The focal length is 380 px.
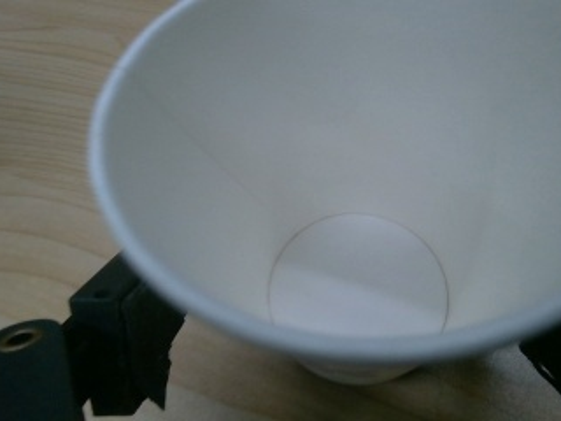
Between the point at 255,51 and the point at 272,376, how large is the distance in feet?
0.279

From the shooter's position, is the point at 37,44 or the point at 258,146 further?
the point at 37,44

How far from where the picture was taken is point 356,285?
0.111 m

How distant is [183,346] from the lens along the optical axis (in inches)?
4.62

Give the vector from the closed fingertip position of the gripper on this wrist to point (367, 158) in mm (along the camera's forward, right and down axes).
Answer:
(-12, 7, -20)

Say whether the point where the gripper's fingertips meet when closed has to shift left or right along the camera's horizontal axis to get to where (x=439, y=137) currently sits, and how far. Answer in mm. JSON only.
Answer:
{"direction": "right", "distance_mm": 19}

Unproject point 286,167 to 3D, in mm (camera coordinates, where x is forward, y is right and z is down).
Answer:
(99, 2, -11)

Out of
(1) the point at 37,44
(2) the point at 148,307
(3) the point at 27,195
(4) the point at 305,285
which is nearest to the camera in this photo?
(2) the point at 148,307

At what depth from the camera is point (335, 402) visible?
102 millimetres

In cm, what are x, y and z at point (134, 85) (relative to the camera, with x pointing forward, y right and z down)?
(6.5, -2.4, -2.1)

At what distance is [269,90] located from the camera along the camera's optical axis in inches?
3.27

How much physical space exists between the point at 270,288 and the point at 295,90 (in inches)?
2.31

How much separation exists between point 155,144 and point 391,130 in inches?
2.12

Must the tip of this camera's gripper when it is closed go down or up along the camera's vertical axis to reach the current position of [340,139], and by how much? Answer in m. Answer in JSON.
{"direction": "up", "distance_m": 0.024}

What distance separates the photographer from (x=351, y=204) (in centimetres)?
9.5

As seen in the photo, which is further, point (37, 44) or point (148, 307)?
point (37, 44)

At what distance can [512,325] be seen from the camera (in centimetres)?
3.3

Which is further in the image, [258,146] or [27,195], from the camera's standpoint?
[27,195]

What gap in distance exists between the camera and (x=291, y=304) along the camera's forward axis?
0.366 feet

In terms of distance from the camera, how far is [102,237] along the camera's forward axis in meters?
0.145

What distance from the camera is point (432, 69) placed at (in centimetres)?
7.4

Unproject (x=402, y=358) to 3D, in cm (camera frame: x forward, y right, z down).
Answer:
(3.1, 1.0, 1.2)

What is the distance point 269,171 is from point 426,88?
0.041m

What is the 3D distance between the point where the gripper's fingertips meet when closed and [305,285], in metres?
0.018

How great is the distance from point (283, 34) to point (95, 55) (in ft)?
0.580

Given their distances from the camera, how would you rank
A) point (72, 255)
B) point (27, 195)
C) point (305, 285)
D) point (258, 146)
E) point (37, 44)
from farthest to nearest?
point (37, 44)
point (27, 195)
point (72, 255)
point (305, 285)
point (258, 146)

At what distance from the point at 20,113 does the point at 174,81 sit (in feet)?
0.543
